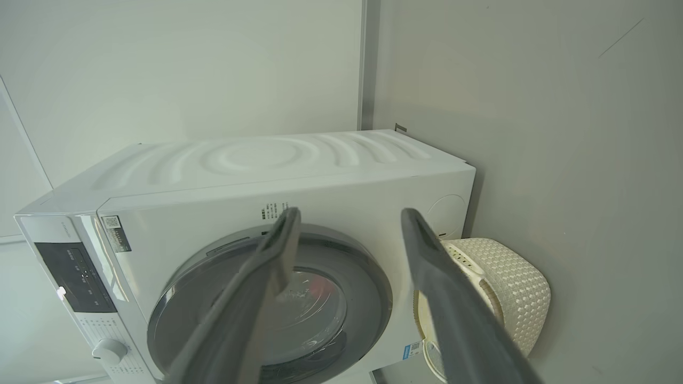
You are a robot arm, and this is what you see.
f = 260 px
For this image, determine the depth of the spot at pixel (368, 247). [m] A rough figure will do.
0.54 meters
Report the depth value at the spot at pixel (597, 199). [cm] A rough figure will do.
35 centimeters
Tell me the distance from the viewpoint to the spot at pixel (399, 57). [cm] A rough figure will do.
86 centimeters
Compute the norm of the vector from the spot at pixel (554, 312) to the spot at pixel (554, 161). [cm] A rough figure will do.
25 centimeters
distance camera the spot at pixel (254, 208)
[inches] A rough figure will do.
18 inches
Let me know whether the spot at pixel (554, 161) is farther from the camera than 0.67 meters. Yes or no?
no
